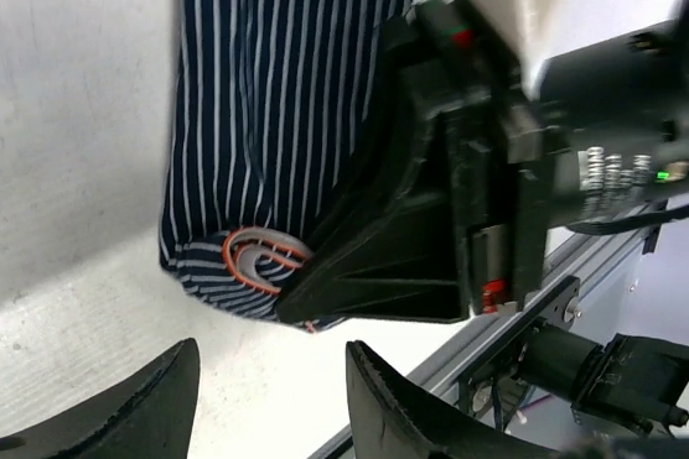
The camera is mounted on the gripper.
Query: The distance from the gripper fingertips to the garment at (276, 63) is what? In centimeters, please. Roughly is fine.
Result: 12 cm
